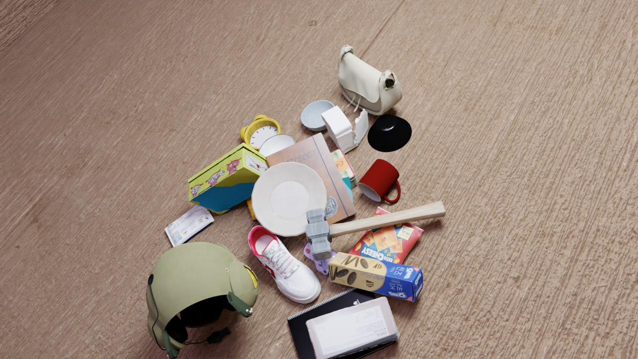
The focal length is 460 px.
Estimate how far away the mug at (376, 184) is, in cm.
115.6
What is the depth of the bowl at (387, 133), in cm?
125.2
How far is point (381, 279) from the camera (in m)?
0.983
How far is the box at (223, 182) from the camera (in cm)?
123.6
